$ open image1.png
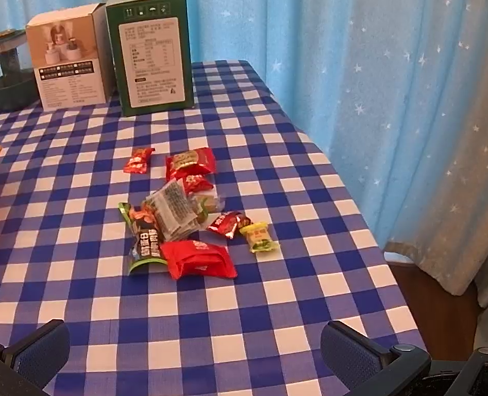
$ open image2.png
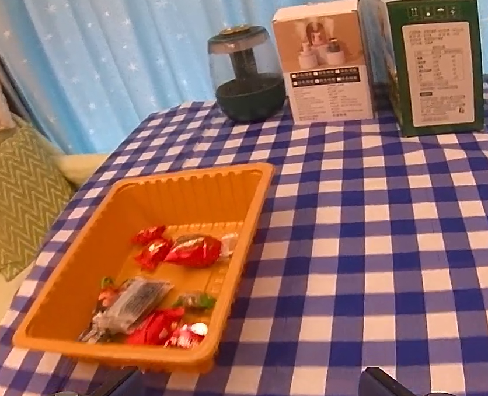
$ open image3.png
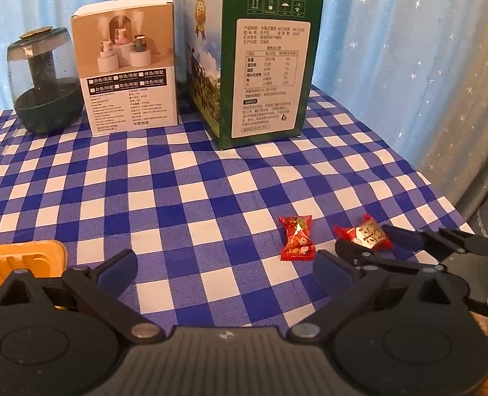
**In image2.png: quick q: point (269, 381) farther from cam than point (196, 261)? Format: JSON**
{"value": false}

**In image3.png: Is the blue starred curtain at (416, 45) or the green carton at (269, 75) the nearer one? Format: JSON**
{"value": "green carton"}

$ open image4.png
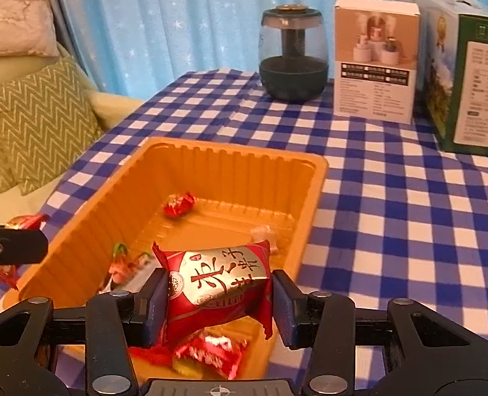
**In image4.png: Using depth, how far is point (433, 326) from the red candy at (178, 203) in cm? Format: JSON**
{"value_cm": 34.8}

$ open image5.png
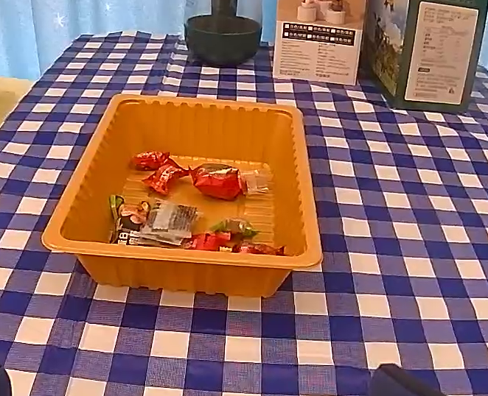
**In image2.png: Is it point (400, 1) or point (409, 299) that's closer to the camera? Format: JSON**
{"value": "point (409, 299)"}

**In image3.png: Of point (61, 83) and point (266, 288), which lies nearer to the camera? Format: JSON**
{"value": "point (266, 288)"}

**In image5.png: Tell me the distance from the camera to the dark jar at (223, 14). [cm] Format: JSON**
{"value_cm": 85.0}

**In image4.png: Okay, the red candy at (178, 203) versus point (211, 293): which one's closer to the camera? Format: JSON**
{"value": "point (211, 293)"}

